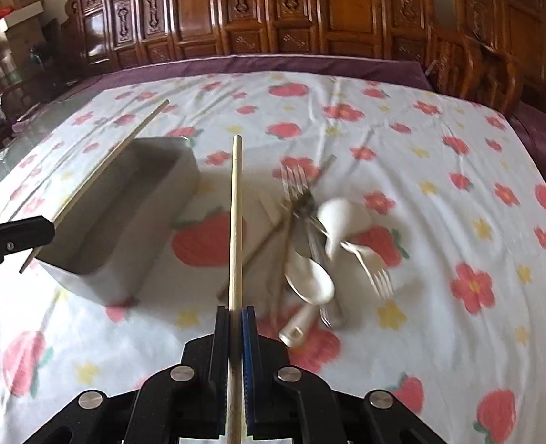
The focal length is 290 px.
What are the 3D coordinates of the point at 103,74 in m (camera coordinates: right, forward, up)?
(-0.988, 1.409, 0.927)

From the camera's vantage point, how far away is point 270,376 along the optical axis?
0.259 feet

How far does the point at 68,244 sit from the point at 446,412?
41.3 centimetres

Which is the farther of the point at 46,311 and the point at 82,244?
the point at 82,244

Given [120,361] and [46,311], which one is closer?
[120,361]

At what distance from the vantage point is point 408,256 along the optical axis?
0.263m

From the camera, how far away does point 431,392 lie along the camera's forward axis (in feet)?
0.575

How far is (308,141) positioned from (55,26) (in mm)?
2137

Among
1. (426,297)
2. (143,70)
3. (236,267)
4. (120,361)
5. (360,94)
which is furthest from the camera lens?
(143,70)

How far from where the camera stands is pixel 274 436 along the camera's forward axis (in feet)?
0.209

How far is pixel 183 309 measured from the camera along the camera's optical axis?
241 millimetres

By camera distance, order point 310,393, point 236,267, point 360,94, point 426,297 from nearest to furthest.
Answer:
point 310,393, point 236,267, point 426,297, point 360,94

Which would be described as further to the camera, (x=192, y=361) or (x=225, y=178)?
(x=225, y=178)

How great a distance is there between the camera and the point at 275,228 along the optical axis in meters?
0.293

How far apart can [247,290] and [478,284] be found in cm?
22.8

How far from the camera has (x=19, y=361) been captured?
195mm

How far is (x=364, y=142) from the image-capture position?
396 mm

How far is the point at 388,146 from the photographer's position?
15.27 inches

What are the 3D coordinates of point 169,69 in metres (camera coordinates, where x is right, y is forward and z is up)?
(-0.438, 1.131, 0.693)

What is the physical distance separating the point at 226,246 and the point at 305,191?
102mm

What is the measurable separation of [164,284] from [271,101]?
1.267ft

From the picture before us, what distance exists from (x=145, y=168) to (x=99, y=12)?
1.629 m

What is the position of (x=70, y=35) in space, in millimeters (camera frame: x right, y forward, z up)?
(-1252, 1287, 1270)
